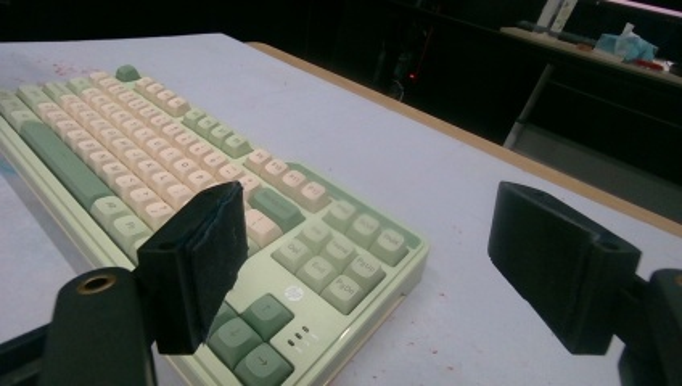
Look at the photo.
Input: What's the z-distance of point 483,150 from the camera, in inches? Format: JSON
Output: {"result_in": 19}
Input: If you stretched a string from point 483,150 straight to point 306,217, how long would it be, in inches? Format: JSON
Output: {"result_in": 13}
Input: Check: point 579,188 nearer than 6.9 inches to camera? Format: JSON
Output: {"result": false}
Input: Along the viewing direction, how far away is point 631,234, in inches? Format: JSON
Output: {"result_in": 14}
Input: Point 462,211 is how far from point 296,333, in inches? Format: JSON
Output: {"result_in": 8}
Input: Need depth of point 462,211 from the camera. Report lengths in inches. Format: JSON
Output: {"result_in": 13}
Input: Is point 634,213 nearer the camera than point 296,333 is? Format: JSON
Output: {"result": false}
